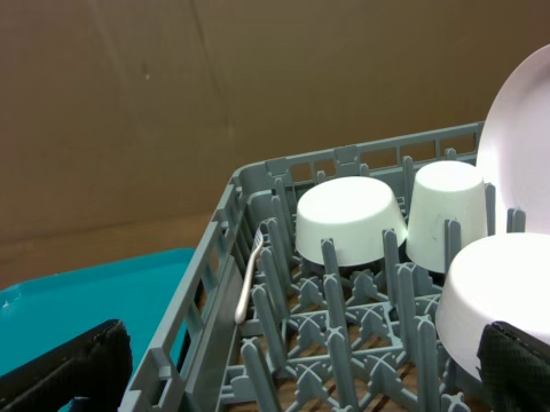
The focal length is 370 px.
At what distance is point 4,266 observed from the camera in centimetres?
65.5

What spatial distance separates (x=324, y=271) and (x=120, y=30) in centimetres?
45.7

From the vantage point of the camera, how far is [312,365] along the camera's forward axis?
289mm

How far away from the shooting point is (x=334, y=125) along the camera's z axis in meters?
0.574

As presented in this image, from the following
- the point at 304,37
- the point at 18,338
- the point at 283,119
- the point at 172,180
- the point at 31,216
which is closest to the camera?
the point at 18,338

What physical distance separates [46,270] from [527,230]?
0.649 metres

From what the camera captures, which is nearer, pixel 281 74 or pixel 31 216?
pixel 281 74

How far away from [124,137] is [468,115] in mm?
545

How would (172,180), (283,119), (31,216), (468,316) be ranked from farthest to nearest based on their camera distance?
(31,216) > (172,180) > (283,119) > (468,316)

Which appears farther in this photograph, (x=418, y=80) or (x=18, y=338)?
(x=418, y=80)

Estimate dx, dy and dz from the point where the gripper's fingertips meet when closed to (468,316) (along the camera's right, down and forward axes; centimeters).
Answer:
(10.8, 3.2, 11.9)

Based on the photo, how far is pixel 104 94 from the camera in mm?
596

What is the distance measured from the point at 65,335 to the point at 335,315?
0.316 meters

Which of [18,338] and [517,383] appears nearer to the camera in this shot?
[517,383]

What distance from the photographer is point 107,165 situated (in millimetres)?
651

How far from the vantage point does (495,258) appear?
234mm

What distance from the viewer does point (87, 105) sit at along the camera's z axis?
0.609 m

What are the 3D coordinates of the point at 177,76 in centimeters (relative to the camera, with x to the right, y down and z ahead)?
(-14.6, -19.6, 57.0)

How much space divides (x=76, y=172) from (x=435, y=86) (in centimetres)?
60.5

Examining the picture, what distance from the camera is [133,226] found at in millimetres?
681

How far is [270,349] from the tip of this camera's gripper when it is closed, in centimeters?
21.0

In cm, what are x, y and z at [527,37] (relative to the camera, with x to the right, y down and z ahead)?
(35.5, -23.8, 48.9)

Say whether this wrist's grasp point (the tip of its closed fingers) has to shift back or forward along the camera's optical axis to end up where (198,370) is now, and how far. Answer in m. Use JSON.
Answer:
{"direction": "forward", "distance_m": 0.167}

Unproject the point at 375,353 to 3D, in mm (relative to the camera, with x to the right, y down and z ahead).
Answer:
(79, 116, 286)

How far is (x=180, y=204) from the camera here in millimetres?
666

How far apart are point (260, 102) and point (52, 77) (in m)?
0.323

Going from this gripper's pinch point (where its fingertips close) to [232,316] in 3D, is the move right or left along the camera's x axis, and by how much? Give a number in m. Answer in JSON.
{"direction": "left", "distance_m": 0.046}
